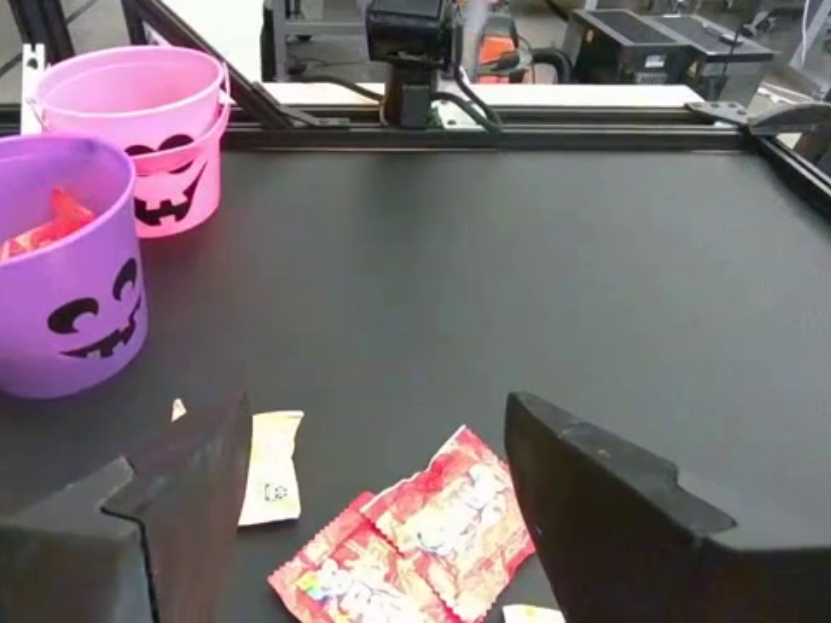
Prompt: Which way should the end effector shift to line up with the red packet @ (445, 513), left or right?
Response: Should be right.

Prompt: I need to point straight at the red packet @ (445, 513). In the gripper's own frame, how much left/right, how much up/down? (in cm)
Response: It's 4.4 cm right and 13.6 cm down.

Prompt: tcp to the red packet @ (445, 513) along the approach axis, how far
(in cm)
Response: Something like 13.2 cm.

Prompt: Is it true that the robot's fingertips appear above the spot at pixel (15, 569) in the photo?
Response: Yes.

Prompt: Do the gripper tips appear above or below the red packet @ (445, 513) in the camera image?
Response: The gripper tips appear above the red packet @ (445, 513) in the camera image.

